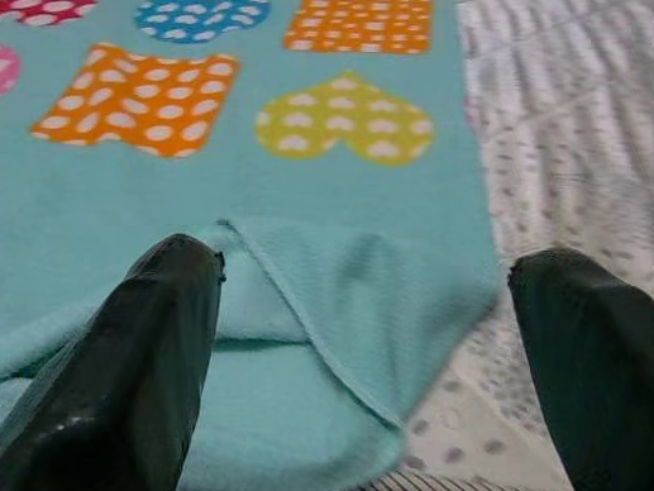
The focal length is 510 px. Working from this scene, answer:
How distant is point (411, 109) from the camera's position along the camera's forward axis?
389 mm

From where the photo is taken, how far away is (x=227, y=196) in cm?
31.7

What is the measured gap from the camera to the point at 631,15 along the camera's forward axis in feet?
1.718

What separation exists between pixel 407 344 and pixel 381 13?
15.24 inches

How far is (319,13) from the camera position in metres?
0.510

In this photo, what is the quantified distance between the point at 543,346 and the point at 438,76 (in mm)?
372

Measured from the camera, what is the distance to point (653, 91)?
1.382 ft

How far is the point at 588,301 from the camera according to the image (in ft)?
0.247

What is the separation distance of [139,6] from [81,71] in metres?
0.133

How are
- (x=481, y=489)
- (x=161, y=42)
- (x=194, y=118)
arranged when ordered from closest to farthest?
(x=481, y=489)
(x=194, y=118)
(x=161, y=42)

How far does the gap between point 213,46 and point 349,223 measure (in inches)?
9.87

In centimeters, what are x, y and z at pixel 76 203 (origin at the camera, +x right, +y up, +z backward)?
(-15.0, 2.5, -31.0)

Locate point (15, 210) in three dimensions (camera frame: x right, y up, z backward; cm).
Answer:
(-18.4, 2.0, -30.6)

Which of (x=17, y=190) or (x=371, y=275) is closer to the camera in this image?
(x=371, y=275)

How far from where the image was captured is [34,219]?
0.301 m

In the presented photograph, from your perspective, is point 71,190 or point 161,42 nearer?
point 71,190

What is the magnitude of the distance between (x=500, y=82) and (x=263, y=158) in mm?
216

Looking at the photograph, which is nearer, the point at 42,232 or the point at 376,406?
the point at 376,406

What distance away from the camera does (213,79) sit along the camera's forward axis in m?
0.410

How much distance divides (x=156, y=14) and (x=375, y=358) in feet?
1.403

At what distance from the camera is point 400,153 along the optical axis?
35.2cm

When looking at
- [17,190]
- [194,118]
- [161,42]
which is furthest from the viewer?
[161,42]

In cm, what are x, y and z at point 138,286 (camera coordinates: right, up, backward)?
(-2.7, -0.6, -7.5)
